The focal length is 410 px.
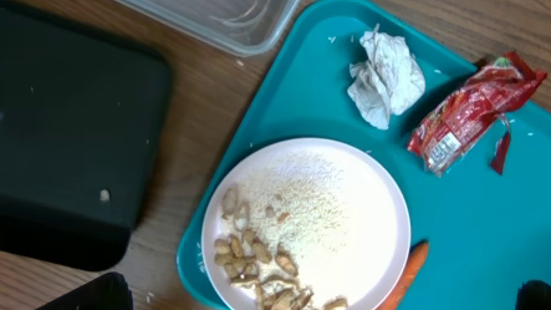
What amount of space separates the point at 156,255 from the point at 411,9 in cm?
31.8

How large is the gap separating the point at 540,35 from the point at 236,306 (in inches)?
14.81

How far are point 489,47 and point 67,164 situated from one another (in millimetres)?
387

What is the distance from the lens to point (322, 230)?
0.368m

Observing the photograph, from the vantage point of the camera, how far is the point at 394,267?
367mm

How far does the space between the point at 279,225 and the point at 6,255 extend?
9.39 inches

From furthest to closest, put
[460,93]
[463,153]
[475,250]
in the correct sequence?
[475,250], [463,153], [460,93]

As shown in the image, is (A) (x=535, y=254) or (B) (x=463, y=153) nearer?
(B) (x=463, y=153)

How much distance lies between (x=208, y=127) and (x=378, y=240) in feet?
0.611

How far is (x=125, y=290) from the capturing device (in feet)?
0.327

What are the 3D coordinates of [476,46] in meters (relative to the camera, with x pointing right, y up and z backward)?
(0.185, 0.100, -0.351)

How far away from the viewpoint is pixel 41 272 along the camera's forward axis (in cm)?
38.4

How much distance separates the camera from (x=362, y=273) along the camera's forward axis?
0.378m

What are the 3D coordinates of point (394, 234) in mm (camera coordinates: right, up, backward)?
(111, -74, -365)

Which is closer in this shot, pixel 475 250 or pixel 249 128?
pixel 249 128

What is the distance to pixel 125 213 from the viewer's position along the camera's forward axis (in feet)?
1.222

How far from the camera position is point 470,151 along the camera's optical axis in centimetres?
36.4

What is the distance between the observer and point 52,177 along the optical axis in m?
0.366

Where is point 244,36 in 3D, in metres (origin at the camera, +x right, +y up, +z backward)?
(-0.025, 0.100, -0.346)

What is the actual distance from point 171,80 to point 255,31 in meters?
0.082

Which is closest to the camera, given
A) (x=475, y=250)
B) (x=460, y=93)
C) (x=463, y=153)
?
(x=460, y=93)

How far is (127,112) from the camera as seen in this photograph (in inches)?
14.03
